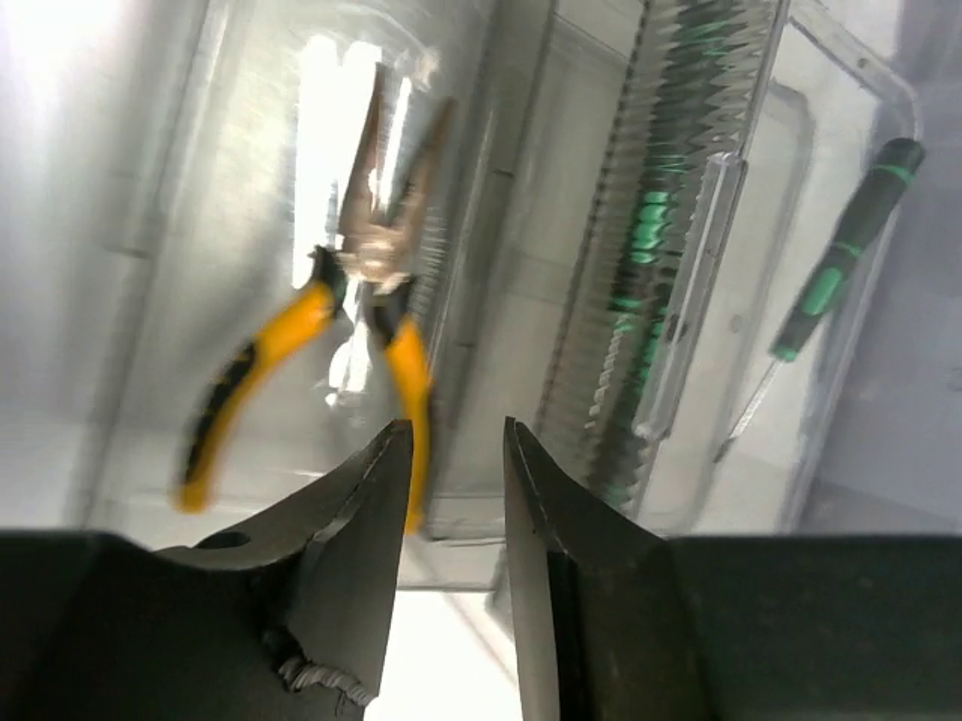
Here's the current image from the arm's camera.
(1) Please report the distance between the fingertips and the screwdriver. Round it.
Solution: Distance is 20 centimetres.
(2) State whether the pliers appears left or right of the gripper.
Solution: Left.
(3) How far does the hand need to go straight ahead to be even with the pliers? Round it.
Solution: Close to 8 centimetres.
